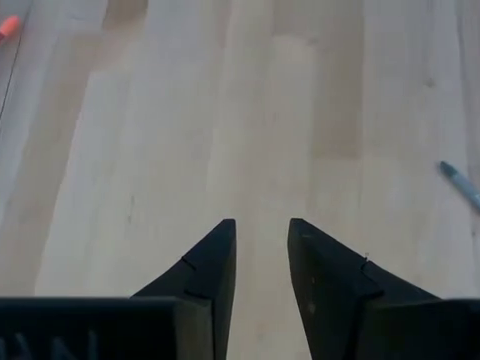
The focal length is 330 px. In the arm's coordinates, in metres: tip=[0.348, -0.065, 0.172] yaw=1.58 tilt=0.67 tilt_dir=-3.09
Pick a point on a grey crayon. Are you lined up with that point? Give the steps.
Grey crayon: at (459, 180)
Where the gripper would land if lowered vertically: (251, 270)
Error right in the image ≈ 0.189 m
Error up in the image ≈ 0.076 m
Image right, in the arm's axes = (cos(yaw), sin(yaw)) = (cos(1.58), sin(1.58)) = (-0.009, 1.000)
Image up, in the arm's axes = (-sin(yaw), cos(yaw)) = (-1.000, -0.009)
Move = error right * image right + error up * image up = 0.189 * (-0.009, 1.000) + 0.076 * (-1.000, -0.009) = (-0.078, 0.188) m
New position = tip + move = (0.348, -0.065) + (-0.078, 0.188) = (0.270, 0.123) m
Length of the move = sqrt((-0.078)^2 + 0.188^2) = 0.204 m
Lined up (within 0.02 m)? 0.204 >= 0.02, so no
